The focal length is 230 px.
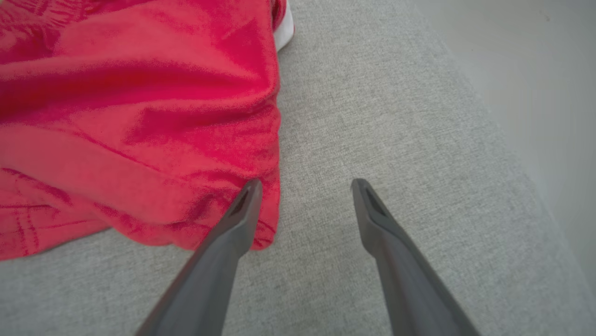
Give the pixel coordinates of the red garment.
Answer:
(139, 131)

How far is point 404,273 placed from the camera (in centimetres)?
6.2
